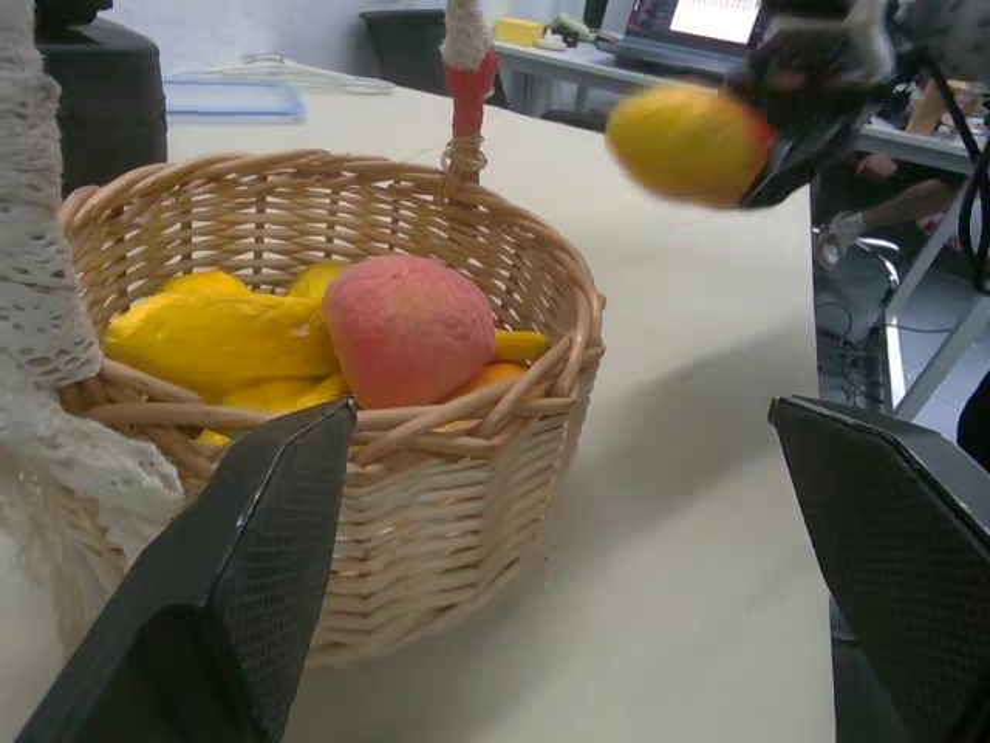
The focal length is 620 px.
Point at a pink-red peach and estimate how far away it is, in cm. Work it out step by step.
Location: (410, 324)
Opposite edges: (336, 349), (488, 306)
Size in the image = √((488 - 336)² + (349 - 306)²) = 158 px
Real size ≈ 5.7 cm
Distance = focal length × real size / size in the image = 620 × 5.7 / 158 = 22.4 cm
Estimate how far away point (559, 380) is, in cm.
16.5
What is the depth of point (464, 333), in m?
0.218
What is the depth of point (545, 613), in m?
0.222
